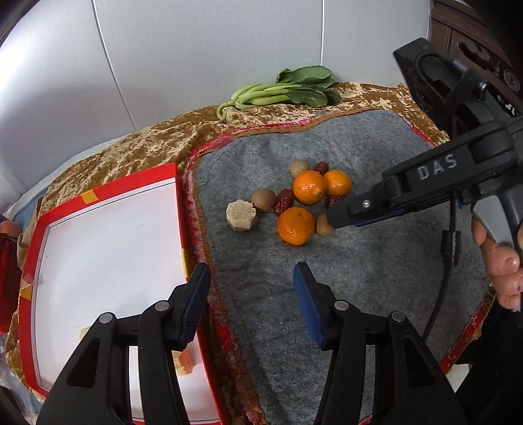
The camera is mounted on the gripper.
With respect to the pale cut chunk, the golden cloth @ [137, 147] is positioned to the left in the frame.
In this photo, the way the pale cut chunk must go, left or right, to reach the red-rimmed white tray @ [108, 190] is left.
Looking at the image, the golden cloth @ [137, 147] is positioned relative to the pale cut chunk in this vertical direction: up.
